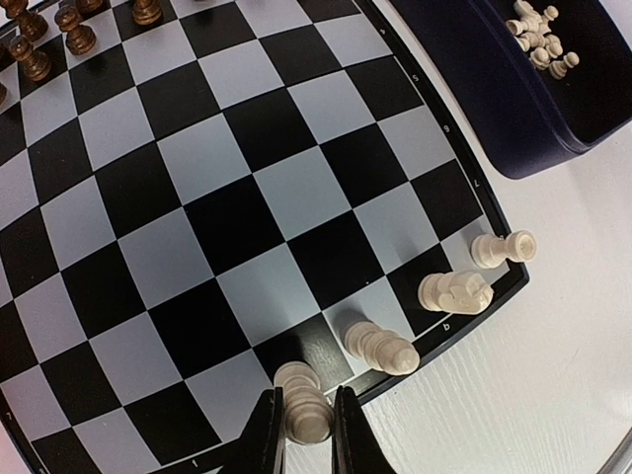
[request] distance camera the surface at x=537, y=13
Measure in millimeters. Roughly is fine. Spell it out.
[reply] one hundred ninety-two millimetres
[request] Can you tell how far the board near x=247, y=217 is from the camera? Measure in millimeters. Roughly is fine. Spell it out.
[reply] one hundred thirty-four millimetres
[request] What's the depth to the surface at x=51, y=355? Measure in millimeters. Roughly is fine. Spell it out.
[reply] one hundred eleven millimetres
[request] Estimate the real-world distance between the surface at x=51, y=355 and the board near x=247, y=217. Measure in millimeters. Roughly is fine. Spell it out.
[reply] one hundred nine millimetres
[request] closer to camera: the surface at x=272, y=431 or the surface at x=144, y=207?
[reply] the surface at x=272, y=431
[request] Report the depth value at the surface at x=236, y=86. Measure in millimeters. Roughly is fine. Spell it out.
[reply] one hundred forty-one millimetres
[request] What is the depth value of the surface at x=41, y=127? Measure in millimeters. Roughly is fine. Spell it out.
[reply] one hundred twenty-three millimetres
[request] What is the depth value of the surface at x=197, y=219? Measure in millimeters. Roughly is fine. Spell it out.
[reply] one hundred thirty millimetres
